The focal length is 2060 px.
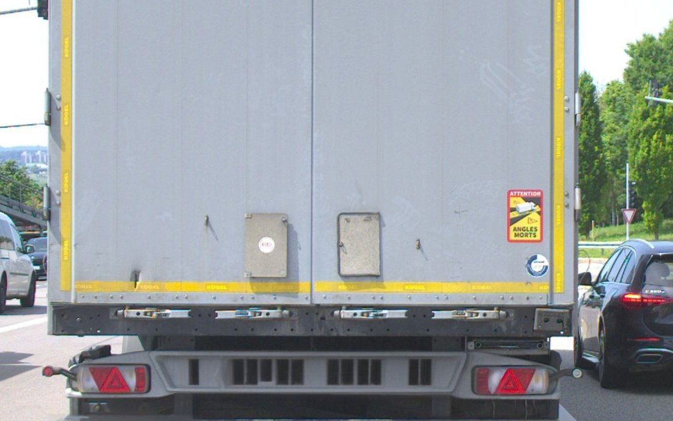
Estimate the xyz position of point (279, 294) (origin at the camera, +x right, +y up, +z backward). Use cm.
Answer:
(-27, -39, -964)

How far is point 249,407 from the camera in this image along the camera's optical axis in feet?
34.0

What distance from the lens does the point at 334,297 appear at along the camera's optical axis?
31.7 feet

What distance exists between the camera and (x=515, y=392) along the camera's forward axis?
32.1ft

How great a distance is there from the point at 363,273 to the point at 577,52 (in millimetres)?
1455

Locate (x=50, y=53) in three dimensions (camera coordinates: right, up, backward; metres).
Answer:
(-1.34, 0.73, -9.65)

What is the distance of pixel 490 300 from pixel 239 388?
1.30 m

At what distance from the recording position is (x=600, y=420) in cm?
1669

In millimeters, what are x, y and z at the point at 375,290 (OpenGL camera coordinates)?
(183, -374, -9664)

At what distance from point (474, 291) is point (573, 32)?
50.7 inches

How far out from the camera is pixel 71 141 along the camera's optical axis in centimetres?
977

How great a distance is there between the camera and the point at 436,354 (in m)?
12.3

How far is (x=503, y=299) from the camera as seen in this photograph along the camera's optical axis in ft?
31.7

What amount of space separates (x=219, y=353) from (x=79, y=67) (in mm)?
2218

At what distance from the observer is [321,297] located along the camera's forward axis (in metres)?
9.68

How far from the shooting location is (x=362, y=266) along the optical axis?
9876 mm
